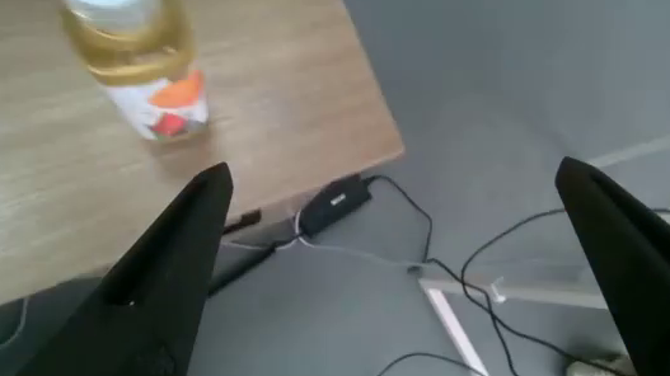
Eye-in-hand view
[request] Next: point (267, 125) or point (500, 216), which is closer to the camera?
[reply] point (267, 125)
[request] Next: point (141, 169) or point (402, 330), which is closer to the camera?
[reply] point (141, 169)
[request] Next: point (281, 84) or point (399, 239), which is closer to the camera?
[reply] point (281, 84)
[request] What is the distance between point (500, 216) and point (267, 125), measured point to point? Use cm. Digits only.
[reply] 96.3
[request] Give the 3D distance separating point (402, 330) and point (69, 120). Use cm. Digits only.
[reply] 92.8
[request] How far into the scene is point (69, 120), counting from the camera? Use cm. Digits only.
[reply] 34.7
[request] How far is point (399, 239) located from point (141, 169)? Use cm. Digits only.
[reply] 83.3
